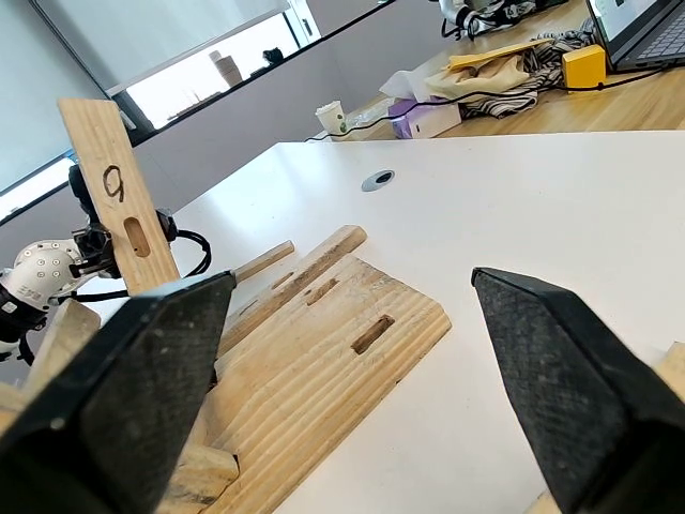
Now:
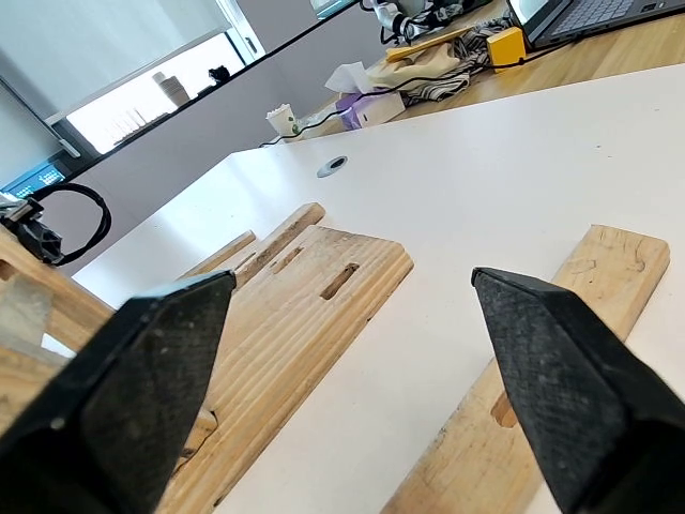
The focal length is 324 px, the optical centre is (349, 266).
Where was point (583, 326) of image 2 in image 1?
on the gripper
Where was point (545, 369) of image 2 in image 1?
on the gripper
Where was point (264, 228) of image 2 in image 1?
[304, 239]
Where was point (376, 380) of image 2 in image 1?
[403, 460]
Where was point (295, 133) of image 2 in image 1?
[343, 132]
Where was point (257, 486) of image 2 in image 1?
out of view
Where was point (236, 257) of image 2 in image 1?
[272, 269]
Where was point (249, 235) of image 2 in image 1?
[289, 246]
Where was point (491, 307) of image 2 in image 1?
on the gripper
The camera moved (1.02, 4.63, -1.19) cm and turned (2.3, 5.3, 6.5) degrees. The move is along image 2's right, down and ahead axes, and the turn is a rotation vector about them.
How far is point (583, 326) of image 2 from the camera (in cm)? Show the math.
Same point in image 1: it moves with the camera, so can't triangulate
Depth ≈ 6.1 cm
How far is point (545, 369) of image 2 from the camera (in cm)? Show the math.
Same point in image 1: it moves with the camera, so can't triangulate
Depth ≈ 6.6 cm
